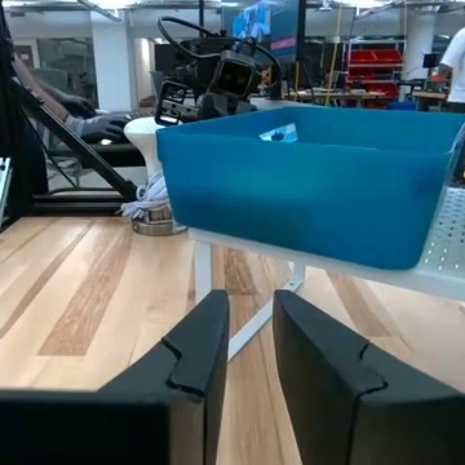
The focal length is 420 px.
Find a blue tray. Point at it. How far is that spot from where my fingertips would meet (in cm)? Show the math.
Where the fingertips would meet: at (250, 305), depth ≈ 10.9 cm
Blue tray: at (332, 194), depth ≈ 23.6 cm
Ahead = object depth − fingertip depth = 23.6 − 10.9 = 12.7 cm
Right of the fingertips ≈ 5.8 cm
Down from the fingertips ≈ -4.1 cm
Total distance = √(ahead² + right² + down²) = √(12.7² + 5.8² + (-4.1)²) = 14.6 cm
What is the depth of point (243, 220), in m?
0.28
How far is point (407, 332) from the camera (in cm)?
41.8
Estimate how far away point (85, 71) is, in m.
4.34
